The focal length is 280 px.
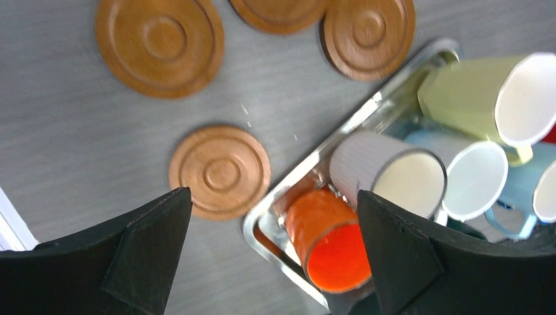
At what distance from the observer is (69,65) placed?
0.251m

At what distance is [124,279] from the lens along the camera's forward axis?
3.34 inches

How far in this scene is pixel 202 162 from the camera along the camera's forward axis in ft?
0.988

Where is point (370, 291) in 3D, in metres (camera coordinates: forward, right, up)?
(0.313, 0.103, -0.146)

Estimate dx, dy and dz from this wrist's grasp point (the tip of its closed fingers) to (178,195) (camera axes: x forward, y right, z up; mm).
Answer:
(-17, -44, 1)

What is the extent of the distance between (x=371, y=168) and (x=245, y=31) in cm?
18.2

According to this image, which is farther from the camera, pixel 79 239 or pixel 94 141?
pixel 94 141

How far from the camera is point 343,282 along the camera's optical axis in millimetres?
308

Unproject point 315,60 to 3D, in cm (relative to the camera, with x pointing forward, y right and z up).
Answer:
(30.7, 4.0, 10.7)

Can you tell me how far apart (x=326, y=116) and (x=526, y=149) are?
20.6 centimetres

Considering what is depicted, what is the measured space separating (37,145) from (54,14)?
118 millimetres

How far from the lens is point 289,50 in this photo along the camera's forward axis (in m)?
0.297

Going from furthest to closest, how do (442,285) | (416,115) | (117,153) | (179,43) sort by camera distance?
(416,115) > (117,153) > (179,43) > (442,285)

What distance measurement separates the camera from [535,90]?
0.272 metres

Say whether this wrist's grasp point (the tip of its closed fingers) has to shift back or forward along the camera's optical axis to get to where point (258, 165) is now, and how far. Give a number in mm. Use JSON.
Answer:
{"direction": "forward", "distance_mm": 168}

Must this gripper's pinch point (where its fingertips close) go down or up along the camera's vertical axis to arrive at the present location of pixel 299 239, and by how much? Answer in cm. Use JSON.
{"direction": "down", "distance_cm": 6.7}

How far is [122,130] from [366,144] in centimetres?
24.9

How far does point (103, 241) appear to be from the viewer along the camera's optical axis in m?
0.076

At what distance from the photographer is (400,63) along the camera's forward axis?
0.323m

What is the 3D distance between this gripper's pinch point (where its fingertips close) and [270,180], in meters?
0.187

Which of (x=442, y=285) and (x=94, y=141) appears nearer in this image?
(x=442, y=285)

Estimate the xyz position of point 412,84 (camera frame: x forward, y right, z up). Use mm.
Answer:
(344, 164, 92)

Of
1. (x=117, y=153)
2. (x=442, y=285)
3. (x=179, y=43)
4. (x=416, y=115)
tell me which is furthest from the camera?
(x=416, y=115)

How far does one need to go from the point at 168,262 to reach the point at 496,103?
0.923 feet

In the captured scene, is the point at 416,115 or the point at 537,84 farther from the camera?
the point at 416,115

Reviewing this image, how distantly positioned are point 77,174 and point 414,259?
1.017 feet

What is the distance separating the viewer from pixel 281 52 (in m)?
0.295
